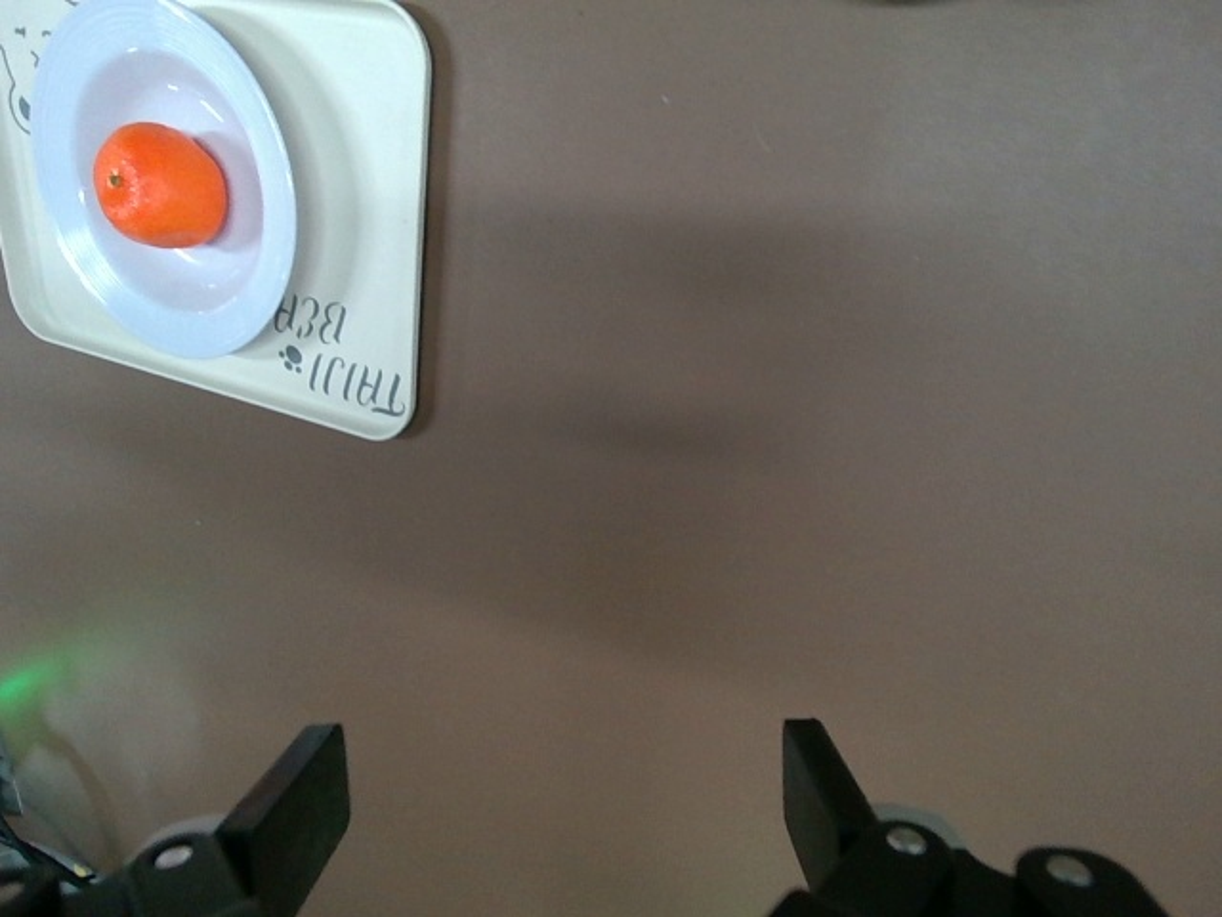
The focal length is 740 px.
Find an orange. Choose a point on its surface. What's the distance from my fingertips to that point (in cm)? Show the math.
Where the fingertips would meet: at (566, 730), depth ≈ 16.4 cm
Orange: at (163, 186), depth ≈ 45.1 cm
Forward = object depth - fingertip depth = 45.1 - 16.4 = 28.7 cm
Right of the fingertips ≈ -26.8 cm
Down from the fingertips ≈ -22.9 cm
Straight-line distance = √(forward² + right² + down²) = √(28.7² + (-26.8)² + (-22.9)²) = 45.5 cm
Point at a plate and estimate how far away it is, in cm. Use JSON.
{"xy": [239, 287], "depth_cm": 51.3}
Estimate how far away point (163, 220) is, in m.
0.464
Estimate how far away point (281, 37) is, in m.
0.443
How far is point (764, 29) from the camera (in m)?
0.352
